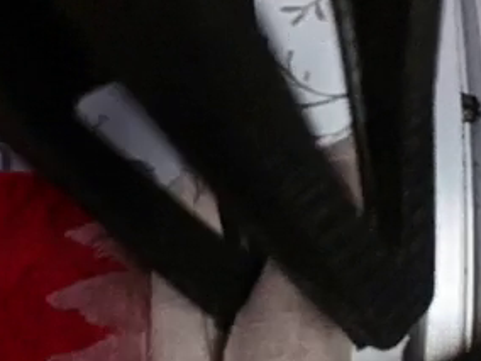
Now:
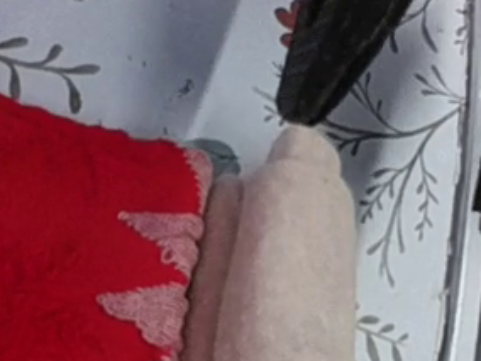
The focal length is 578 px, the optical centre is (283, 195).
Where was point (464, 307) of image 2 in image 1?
[441, 256]
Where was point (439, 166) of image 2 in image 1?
hidden
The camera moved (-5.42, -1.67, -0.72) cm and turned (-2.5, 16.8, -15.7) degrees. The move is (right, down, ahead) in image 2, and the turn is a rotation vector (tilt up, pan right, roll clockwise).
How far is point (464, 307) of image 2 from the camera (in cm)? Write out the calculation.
Same point in image 1: (441, 256)
Lens distortion: too large to triangulate
Estimated depth ≈ 14.5 cm
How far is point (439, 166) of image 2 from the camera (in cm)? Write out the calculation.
Same point in image 1: hidden, so can't triangulate
Estimated depth ≈ 15.8 cm
